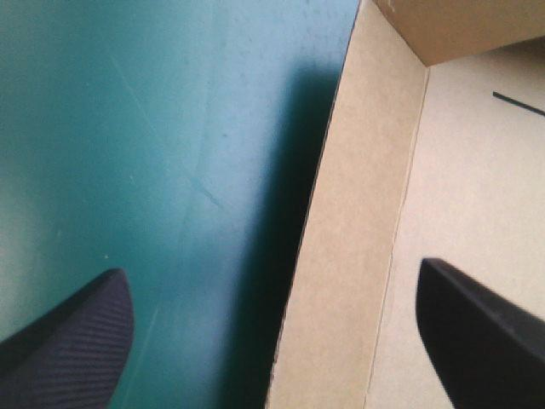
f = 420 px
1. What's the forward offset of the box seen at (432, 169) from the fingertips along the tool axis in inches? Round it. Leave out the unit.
7
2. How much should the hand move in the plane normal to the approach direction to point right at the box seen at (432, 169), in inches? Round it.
right by 5, down by 1
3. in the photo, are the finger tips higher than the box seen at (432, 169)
no
